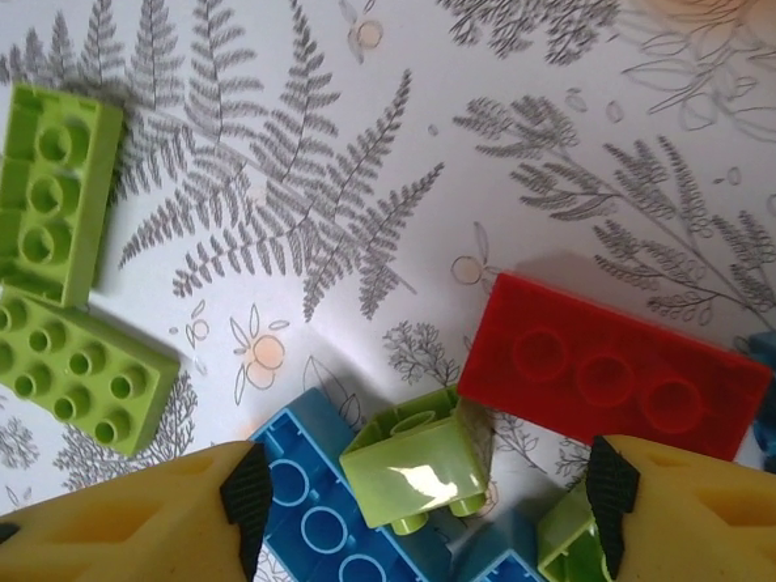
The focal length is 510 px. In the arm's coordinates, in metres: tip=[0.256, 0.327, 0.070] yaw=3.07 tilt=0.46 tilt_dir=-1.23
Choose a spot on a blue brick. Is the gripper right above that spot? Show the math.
Blue brick: pixel (318, 535)
Spot straight below the gripper: (449, 419)
Error right in the image ~ -0.037 m
Error up in the image ~ -0.037 m
Image right, in the arm's axes = (cos(yaw), sin(yaw)) = (cos(3.07), sin(3.07)) = (-0.997, 0.072)
Image up, in the arm's axes = (-sin(yaw), cos(yaw)) = (-0.072, -0.997)
Move = error right * image right + error up * image up = -0.037 * (-0.997, 0.072) + (-0.037) * (-0.072, -0.997) = (0.040, 0.034) m
Goal = tip + move = (0.256, 0.327) + (0.040, 0.034) = (0.296, 0.361) m
Distance to move = sqrt(0.040**2 + 0.034**2) = 0.052 m
Lined up (within 0.02 m)? 0.052 >= 0.02, so no
